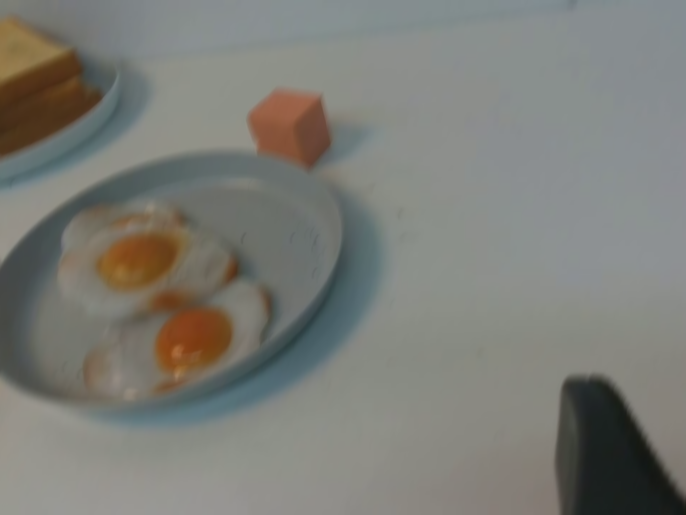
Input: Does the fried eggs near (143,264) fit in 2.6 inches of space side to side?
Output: no
